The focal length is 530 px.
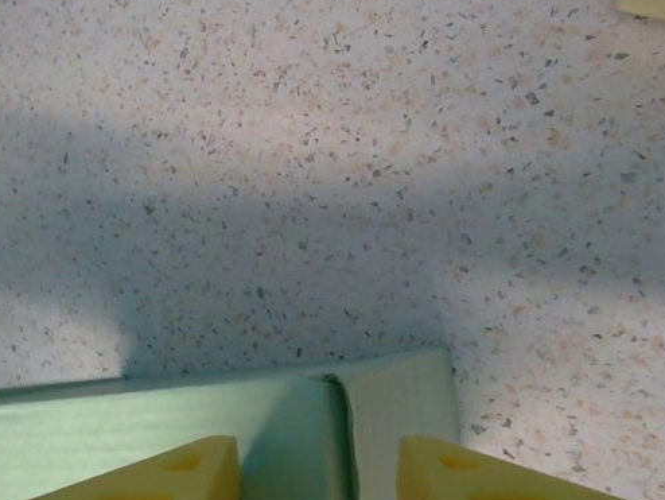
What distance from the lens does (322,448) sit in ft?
0.290

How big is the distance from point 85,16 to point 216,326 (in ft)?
0.587

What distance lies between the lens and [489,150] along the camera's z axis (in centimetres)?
18.6

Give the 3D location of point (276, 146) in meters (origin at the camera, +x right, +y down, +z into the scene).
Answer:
(-0.023, -0.043, 0.219)

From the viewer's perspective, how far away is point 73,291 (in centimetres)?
25.8

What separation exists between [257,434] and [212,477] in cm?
2.1

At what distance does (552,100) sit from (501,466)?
14.0 cm

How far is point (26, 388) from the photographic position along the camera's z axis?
0.861 ft

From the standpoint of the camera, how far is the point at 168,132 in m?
0.242

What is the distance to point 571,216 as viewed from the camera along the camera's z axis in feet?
0.572

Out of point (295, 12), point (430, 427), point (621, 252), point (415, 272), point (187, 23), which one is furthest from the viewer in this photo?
point (187, 23)

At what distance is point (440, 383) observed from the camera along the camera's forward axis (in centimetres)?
16.4

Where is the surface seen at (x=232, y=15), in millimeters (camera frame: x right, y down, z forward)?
(-44, -104, 233)

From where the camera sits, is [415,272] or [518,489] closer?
[518,489]

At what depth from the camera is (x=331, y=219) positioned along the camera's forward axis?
0.207 metres

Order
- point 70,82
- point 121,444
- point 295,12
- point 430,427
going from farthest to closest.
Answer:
point 70,82
point 295,12
point 430,427
point 121,444

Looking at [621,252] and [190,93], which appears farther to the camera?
[190,93]

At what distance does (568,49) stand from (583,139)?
0.102 ft

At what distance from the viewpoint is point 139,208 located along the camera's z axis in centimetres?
24.5

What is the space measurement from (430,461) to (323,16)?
0.615 ft

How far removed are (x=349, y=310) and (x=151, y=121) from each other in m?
0.132

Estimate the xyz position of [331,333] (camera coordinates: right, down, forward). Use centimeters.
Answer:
(0.0, 3.2, 20.3)
